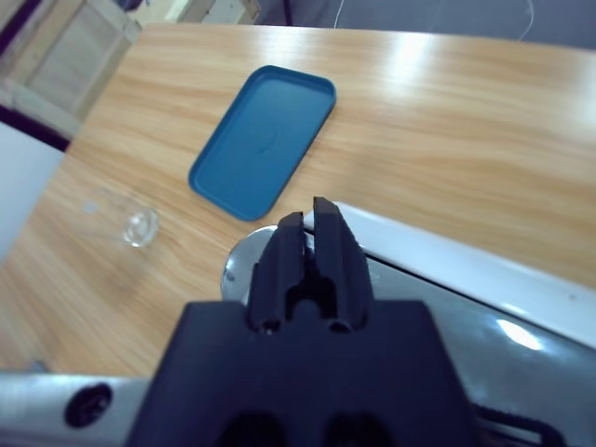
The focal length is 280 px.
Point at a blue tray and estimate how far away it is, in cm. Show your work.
Pixel: (249, 158)
Edges: (220, 206), (302, 73)
Size in pixels = √((302 − 220)² + (206 − 73)²) = 156 px
Actual size ≈ 23.2 cm
Distance = focal length × actual size ÷ size in pixels = 280 × 23.2 ÷ 156 = 41.6 cm
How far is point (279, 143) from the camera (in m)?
0.40
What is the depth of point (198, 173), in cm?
44.1
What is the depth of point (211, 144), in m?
0.44
